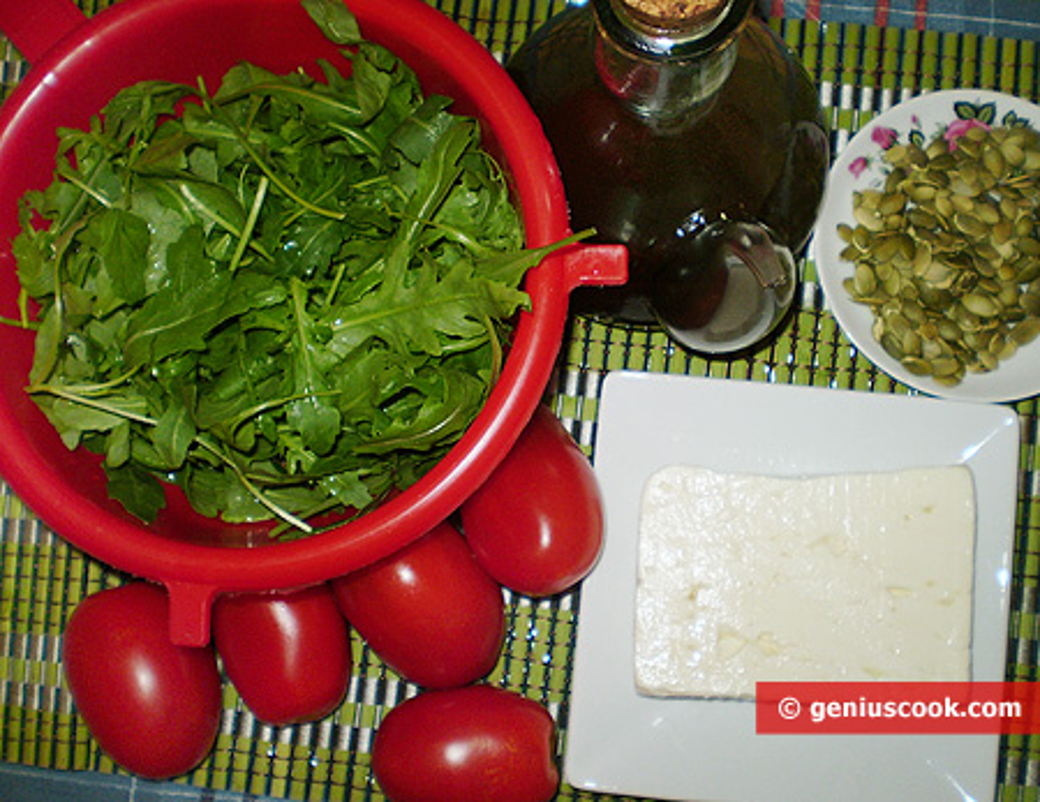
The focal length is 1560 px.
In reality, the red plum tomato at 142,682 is 4.7 cm wide.
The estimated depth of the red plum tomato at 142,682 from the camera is 50.5 cm.
